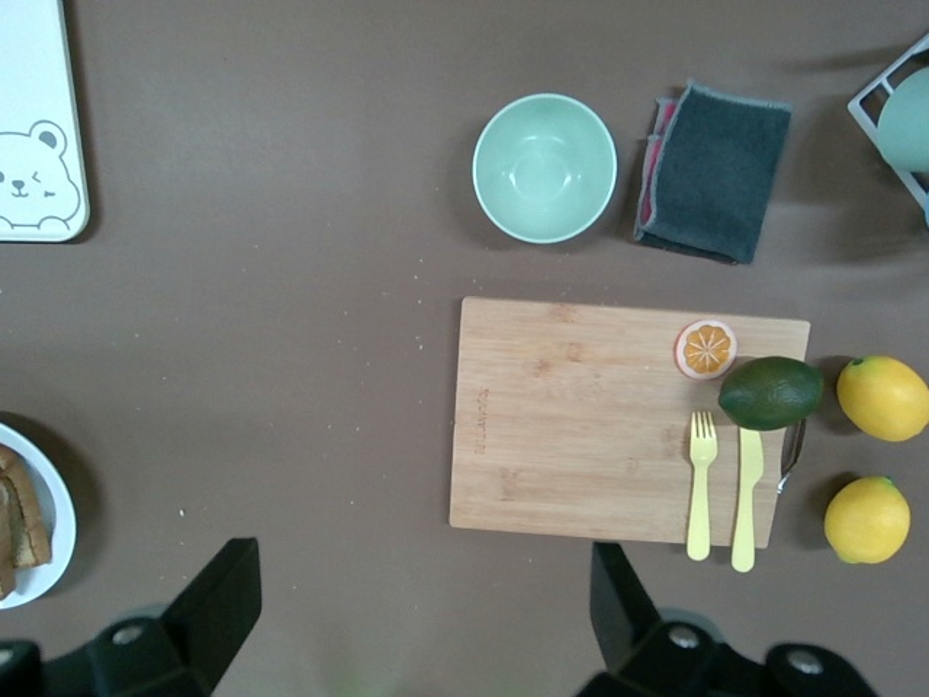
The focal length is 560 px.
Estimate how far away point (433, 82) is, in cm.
50.8
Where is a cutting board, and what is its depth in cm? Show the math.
Position in the image: (575, 402)
Opposite edges: (620, 539), (636, 310)
Span in pixels = √((636 − 620)² + (539 − 310)²) = 230 px
True span ≈ 23.6 cm
Distance = focal length × true span ÷ span in pixels = 560 × 23.6 ÷ 230 = 57.5 cm
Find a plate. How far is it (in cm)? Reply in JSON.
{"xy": [34, 581], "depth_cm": 59.4}
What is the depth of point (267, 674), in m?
0.65
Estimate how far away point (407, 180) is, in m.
0.53
